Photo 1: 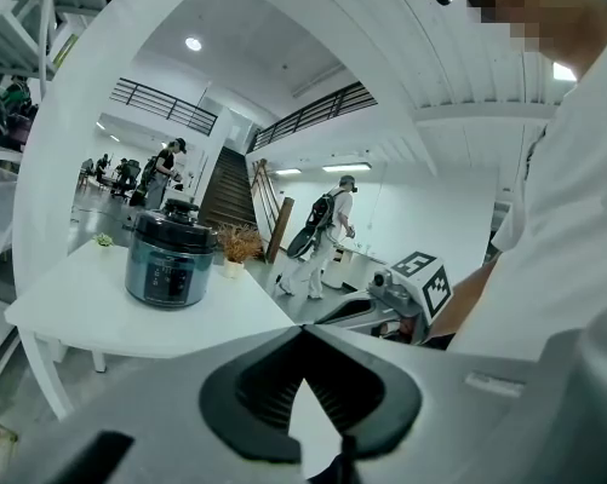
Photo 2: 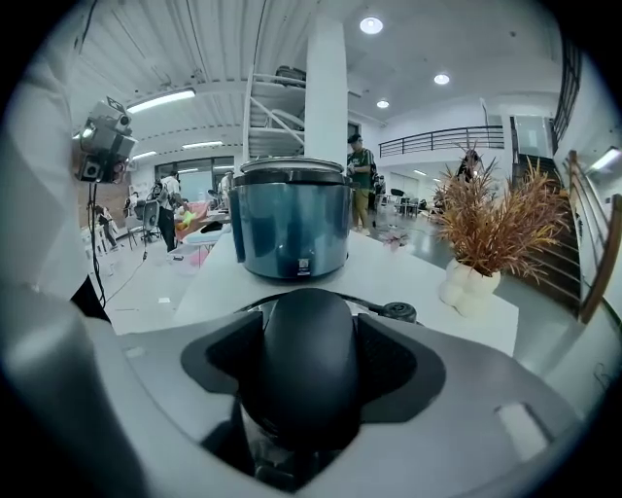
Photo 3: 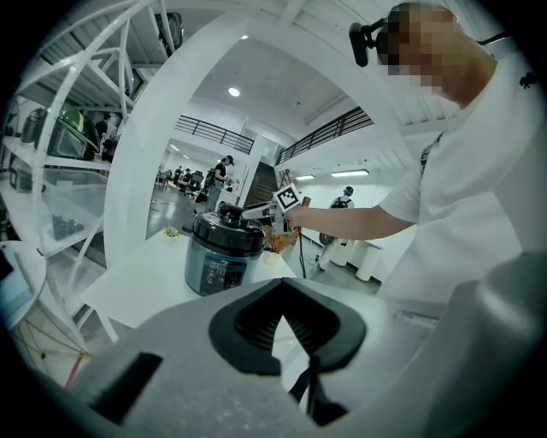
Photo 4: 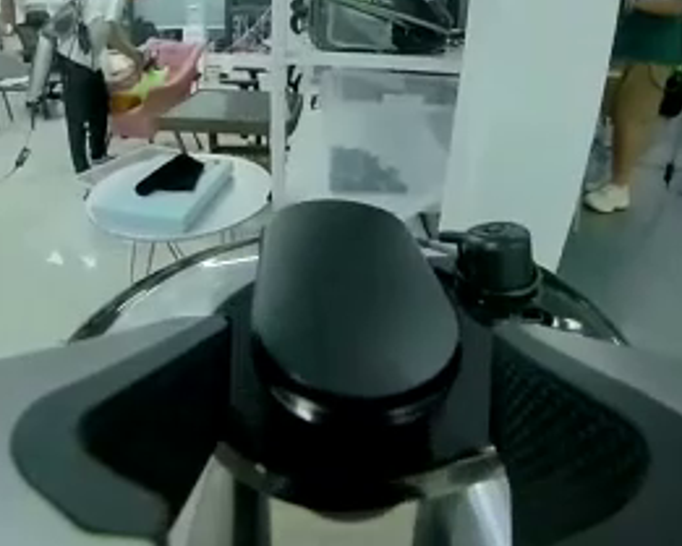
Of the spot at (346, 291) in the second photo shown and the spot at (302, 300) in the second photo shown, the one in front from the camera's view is the spot at (302, 300) in the second photo shown.
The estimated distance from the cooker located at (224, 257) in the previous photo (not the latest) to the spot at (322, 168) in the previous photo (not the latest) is 473 cm.
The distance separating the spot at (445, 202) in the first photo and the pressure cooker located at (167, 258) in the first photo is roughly 345 cm.
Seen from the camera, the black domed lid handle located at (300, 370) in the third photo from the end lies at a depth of 7 cm.
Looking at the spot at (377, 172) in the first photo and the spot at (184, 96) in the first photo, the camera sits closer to the spot at (377, 172) in the first photo.
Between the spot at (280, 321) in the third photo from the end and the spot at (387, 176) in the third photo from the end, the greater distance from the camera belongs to the spot at (387, 176) in the third photo from the end.
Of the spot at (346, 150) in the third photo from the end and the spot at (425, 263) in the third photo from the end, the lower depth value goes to the spot at (425, 263) in the third photo from the end.
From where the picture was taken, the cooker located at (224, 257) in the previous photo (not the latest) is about 31 cm away.
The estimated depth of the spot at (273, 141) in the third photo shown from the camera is 578 cm.
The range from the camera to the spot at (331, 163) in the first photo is 421 cm.
